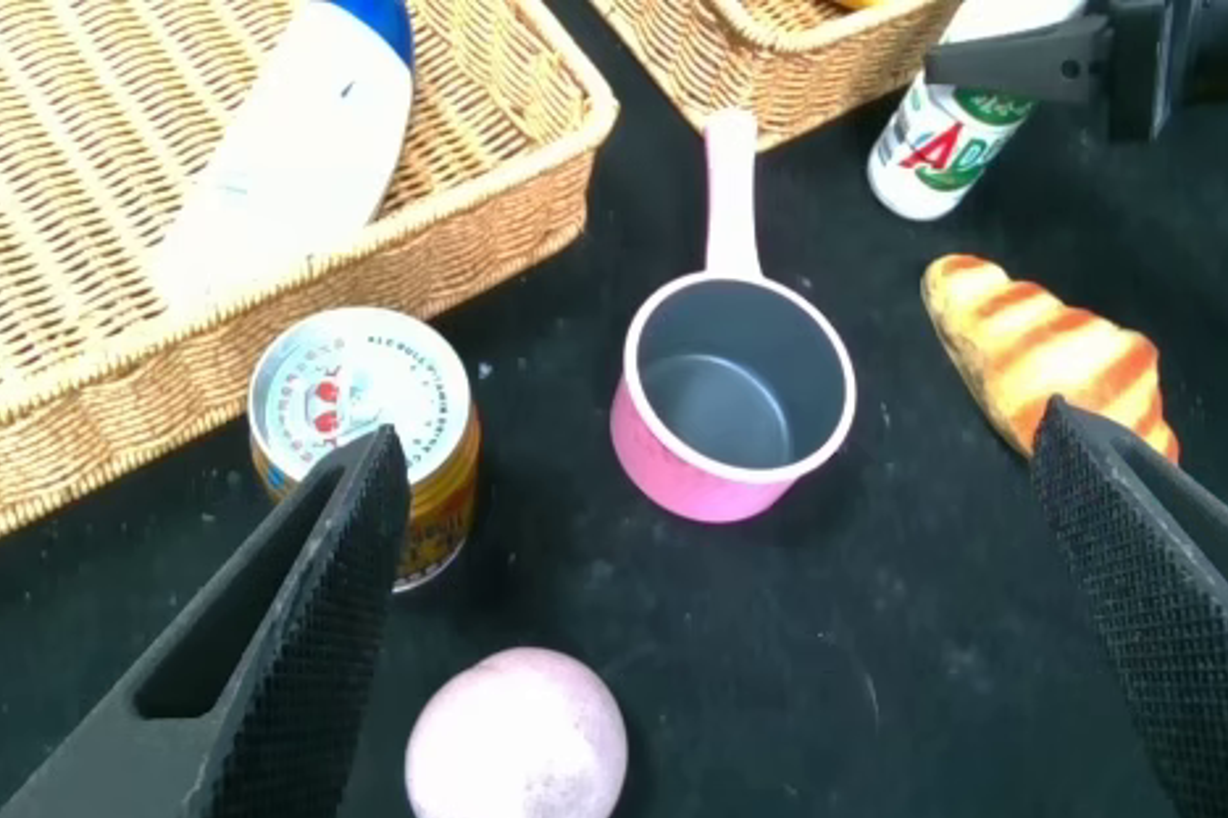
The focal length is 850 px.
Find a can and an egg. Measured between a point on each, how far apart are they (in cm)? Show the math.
Can: pixel (361, 369), depth ~ 24.5 cm
Egg: pixel (519, 735), depth ~ 25.0 cm
Difference across the image ~ 11.6 cm
Depth difference = 25.0 - 24.5 = 0.5 cm
Distance = sqrt(difference across the image**2 + depth difference**2) = sqrt(11.6**2 + 0.5**2) = 11.6 cm
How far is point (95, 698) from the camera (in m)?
0.27
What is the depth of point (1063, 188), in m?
0.47
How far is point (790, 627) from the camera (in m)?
0.33
